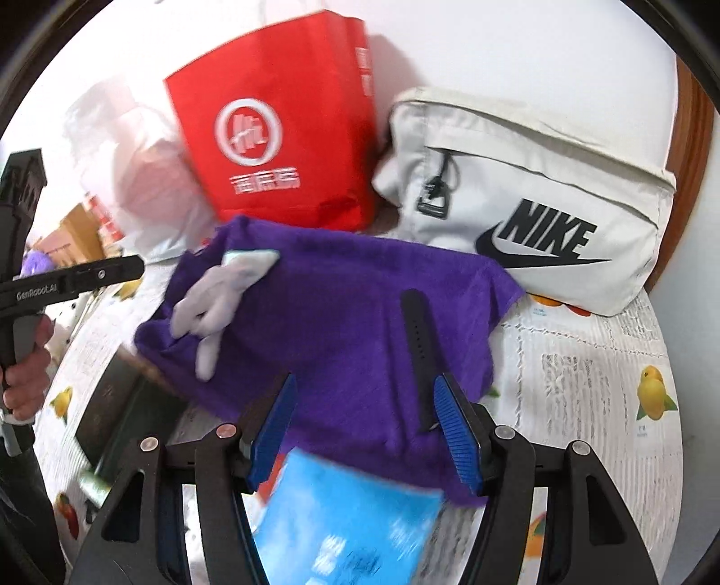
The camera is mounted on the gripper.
Operator: depth of the spot at pixel [463, 213]
Robot: 22.8 centimeters
Operator: which one closer to camera, the blue packet at [351, 518] or the desk at [585, 369]?
Robot: the blue packet
Operator: Of the two, the spot at pixel [330, 472] and the spot at pixel [590, 234], which one is farther back?
Robot: the spot at pixel [590, 234]
Operator: What's the depth to the spot at pixel [314, 489]?
Robot: 11.9 centimeters
Operator: Which has the larger distance to the camera, the black strap at [419, 351] or the spot at pixel [452, 386]?
Robot: the black strap at [419, 351]
Operator: Give the depth of the grey Nike pouch at [531, 197] relative to the camera.
Robot: 19.4 centimeters
Operator: how far is it the black strap at [419, 351] to the blue packet at [351, 518]
Robot: 14.4 centimeters
